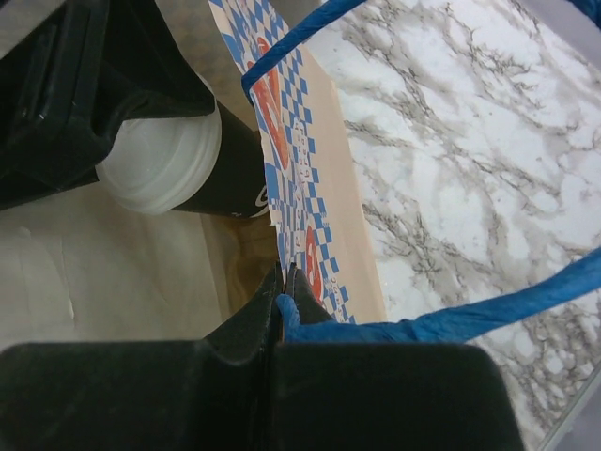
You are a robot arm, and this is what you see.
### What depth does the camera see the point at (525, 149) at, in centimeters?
Around 49.6 cm.

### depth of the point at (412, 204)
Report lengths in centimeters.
47.3 cm, roughly.

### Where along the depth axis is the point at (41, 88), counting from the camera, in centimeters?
It's roughly 8.6 cm from the lens.

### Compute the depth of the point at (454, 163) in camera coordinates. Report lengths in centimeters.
Somewhere near 48.6 cm.

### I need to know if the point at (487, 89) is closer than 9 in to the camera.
nope

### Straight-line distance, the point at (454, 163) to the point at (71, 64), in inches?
About 18.7 in.

